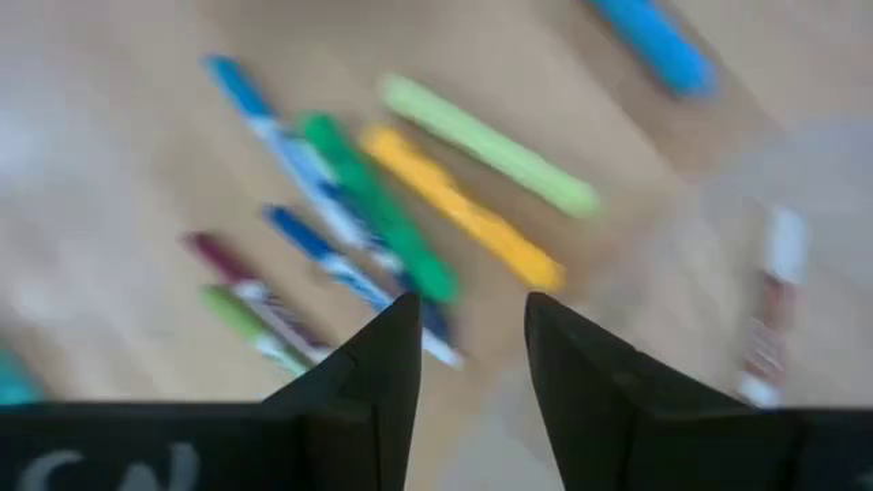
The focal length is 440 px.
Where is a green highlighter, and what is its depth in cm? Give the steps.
Location: (377, 206)
Endpoints: (309, 113), (449, 301)
Size in the image = sqrt((449 - 309)^2 + (301 - 113)^2) = 234 px
Actual size: about 12.6 cm
Distance = focal length * actual size / size in the image = 440 * 12.6 / 234 = 23.7 cm
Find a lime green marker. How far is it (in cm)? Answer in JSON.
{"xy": [407, 97], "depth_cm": 22.3}
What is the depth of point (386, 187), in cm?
24.2
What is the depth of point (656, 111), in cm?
21.4
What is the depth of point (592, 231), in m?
0.225
